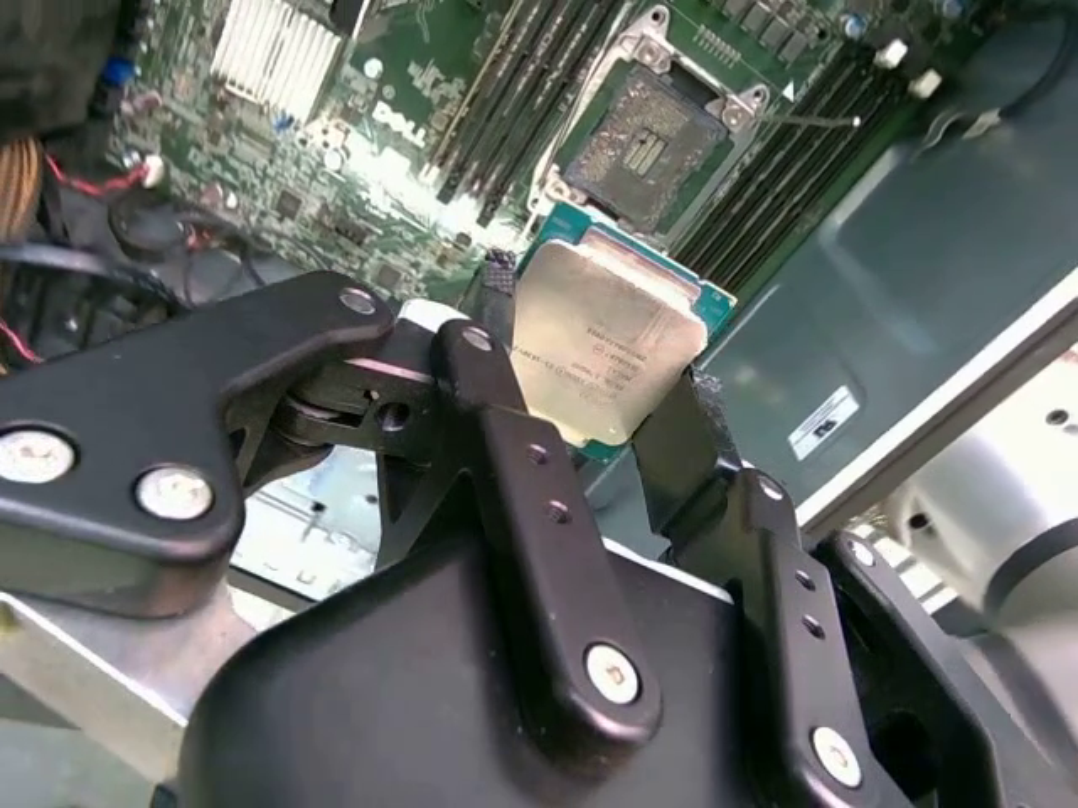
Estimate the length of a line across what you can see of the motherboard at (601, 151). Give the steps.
Actual size ≈ 35.7 cm
Endpoints: (112, 151), (876, 151)
Size in the image = 876 - 112 = 764 px
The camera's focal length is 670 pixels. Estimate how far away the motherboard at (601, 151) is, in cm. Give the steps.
Distance = focal length × actual size / size in the image = 670 × 35.7 / 764 = 31.3 cm
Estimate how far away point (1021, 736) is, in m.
0.086
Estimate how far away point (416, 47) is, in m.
0.286
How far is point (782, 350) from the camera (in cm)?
30.1
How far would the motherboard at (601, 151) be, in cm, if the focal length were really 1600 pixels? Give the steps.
Distance = focal length × actual size / size in the image = 1600 × 35.7 / 764 = 74.8 cm
